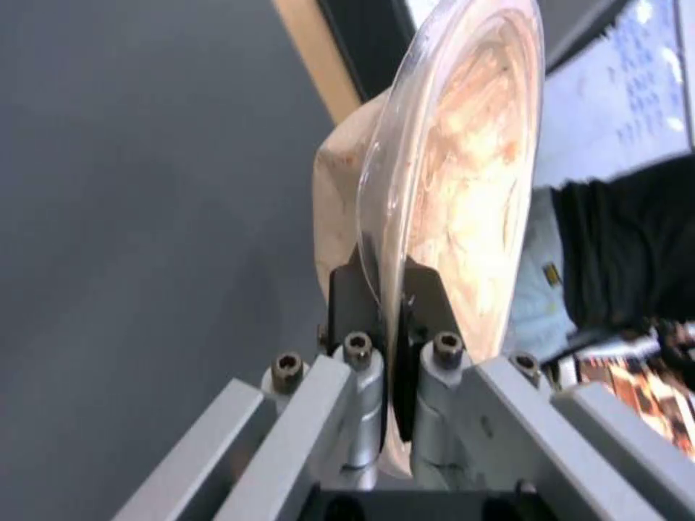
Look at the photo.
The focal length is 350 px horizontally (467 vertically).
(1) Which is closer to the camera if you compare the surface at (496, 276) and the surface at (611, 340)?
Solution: the surface at (496, 276)
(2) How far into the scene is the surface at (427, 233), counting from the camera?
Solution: 17.1 centimeters
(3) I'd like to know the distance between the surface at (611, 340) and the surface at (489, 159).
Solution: 106.7 centimeters
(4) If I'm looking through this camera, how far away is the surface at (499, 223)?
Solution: 18.4 centimeters
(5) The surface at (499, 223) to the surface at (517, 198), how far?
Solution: 1.5 centimeters
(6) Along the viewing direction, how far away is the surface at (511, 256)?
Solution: 19.4 centimeters
